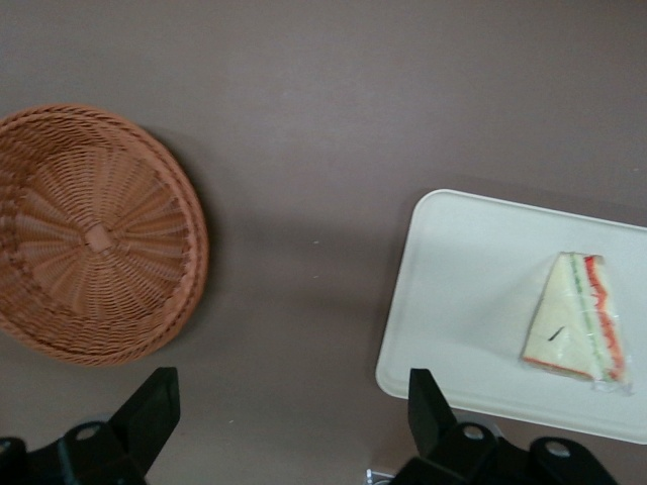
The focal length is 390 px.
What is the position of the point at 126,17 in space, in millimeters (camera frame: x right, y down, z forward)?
(-219, -253, 428)

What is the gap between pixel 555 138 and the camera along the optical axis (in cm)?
43.0

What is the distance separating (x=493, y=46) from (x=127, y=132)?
1.297 ft

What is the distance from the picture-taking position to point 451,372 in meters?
0.493

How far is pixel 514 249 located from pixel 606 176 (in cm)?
12.6

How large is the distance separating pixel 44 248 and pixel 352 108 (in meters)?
0.406

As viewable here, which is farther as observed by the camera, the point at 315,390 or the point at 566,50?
the point at 315,390

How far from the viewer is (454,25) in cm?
41.3

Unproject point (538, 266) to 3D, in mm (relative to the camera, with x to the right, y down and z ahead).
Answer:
(250, 22, 459)

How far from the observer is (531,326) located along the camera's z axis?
0.476 m

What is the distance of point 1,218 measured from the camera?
1.519 ft

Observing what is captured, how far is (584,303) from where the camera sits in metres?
0.419

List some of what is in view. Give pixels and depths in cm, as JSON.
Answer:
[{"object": "reddish-brown wicker basket", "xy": [92, 232], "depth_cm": 46.8}, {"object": "sandwich", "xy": [576, 318], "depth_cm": 41.7}, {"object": "cream tray", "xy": [475, 274], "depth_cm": 46.5}]

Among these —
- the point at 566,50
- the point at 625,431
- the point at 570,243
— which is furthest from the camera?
the point at 625,431

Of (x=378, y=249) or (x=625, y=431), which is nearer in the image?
(x=378, y=249)

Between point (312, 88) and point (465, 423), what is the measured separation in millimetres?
400

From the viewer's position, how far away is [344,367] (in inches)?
19.75

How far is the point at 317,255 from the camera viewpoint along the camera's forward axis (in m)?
0.473
